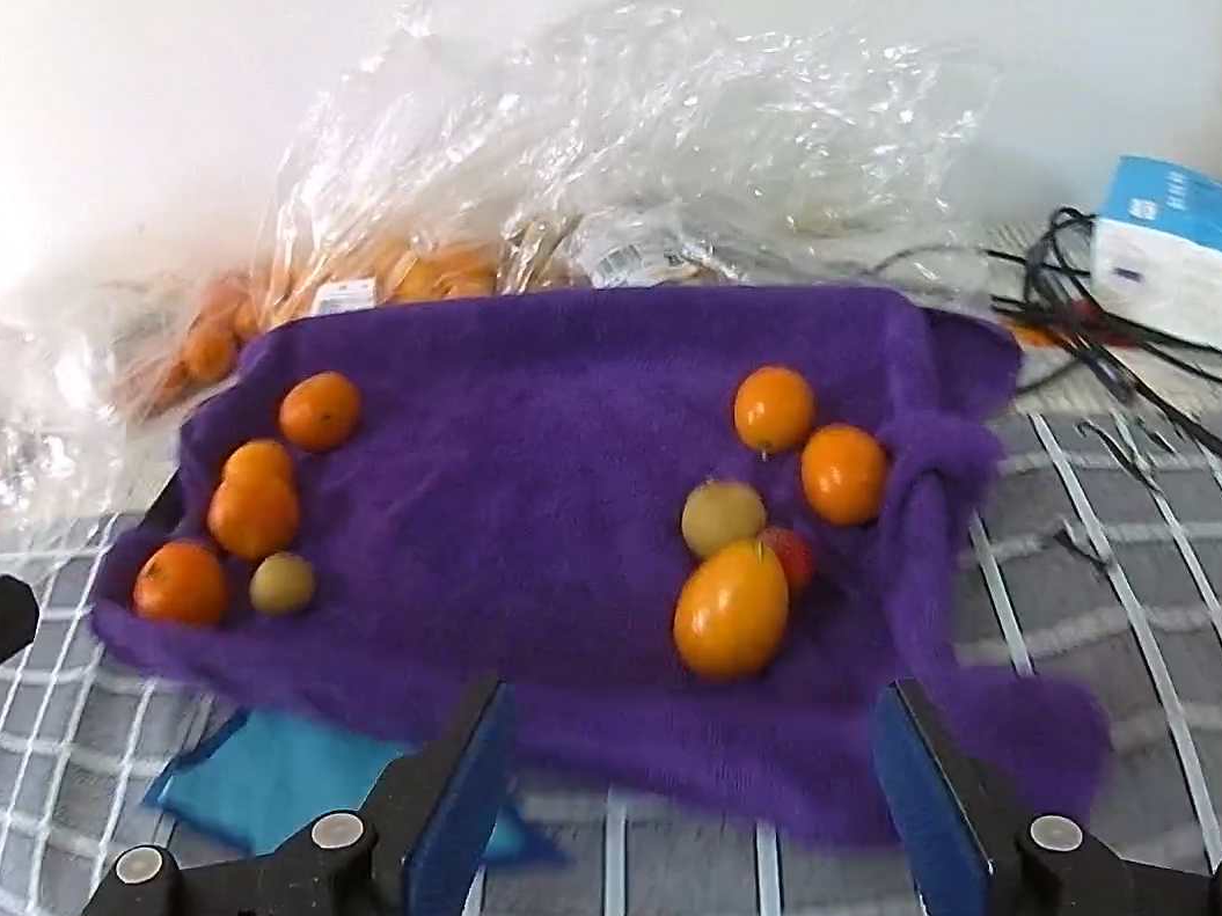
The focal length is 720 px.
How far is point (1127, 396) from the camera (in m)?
0.28
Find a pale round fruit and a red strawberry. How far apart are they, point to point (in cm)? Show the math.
Pale round fruit: at (723, 515), depth ≈ 23.1 cm
Red strawberry: at (791, 556), depth ≈ 21.9 cm
Difference across the image ≈ 2.4 cm
Depth difference = 23.1 - 21.9 = 1.2 cm
Total distance = sqrt(difference across the image^2 + depth difference^2) = sqrt(2.4^2 + 1.2^2) = 2.7 cm
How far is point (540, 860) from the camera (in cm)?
18.4
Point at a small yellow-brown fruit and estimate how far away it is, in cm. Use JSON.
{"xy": [280, 585], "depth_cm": 23.9}
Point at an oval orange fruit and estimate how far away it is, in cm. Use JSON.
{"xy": [732, 607], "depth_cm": 20.0}
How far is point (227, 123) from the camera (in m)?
0.37
